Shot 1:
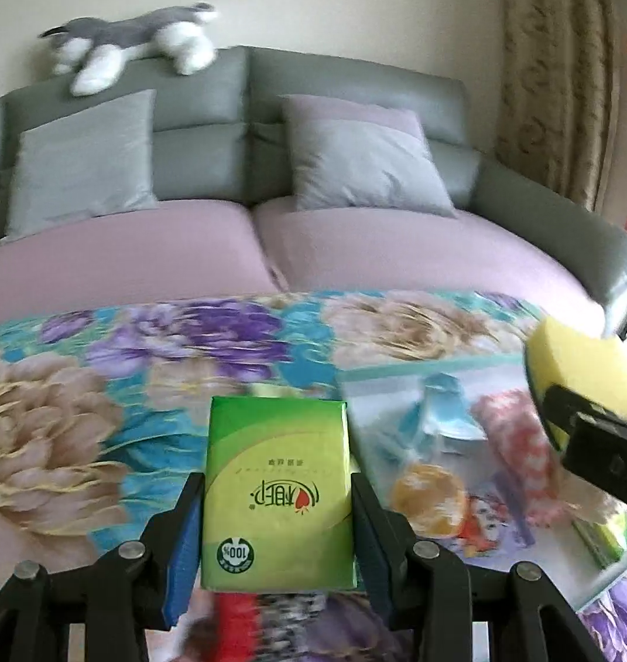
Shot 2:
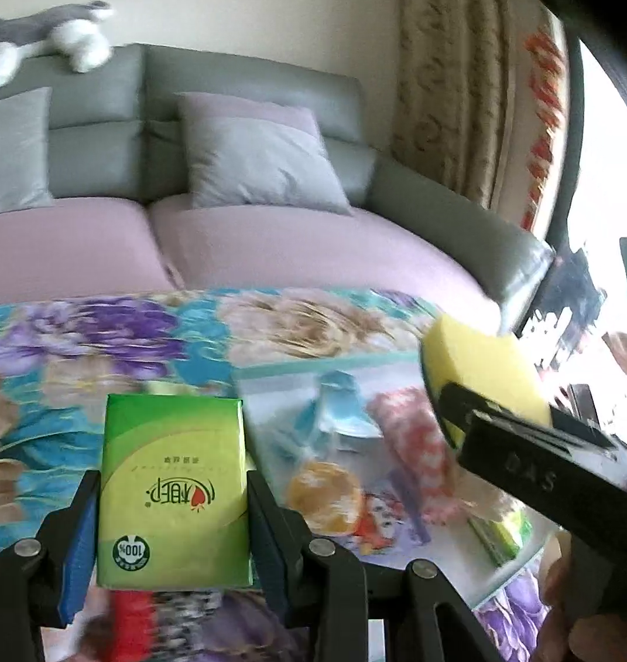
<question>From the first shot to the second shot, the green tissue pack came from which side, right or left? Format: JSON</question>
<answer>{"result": "right"}</answer>
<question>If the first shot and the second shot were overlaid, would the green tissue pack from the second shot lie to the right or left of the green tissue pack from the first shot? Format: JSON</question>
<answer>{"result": "left"}</answer>
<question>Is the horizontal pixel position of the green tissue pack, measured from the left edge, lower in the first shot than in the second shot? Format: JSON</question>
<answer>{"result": "no"}</answer>
